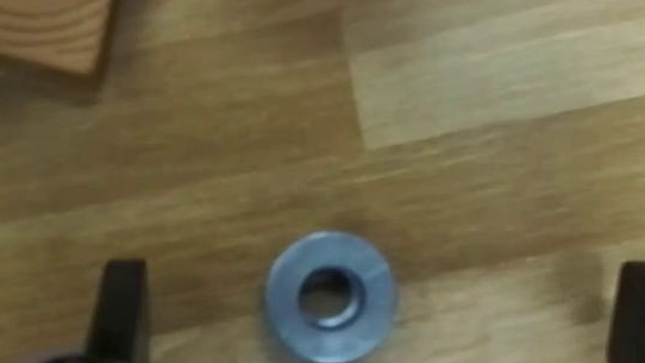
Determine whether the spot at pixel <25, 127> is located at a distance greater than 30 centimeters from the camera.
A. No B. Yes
A

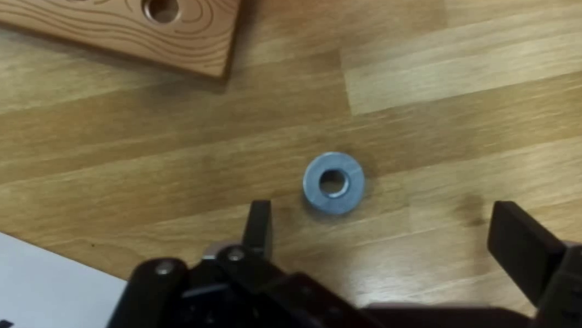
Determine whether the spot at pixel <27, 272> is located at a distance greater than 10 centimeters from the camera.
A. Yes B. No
A

